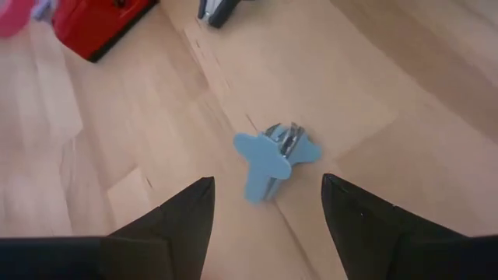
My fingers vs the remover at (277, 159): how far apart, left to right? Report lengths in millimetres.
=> Right by 5 mm
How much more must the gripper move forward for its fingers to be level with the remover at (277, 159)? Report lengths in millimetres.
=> Approx. 24 mm
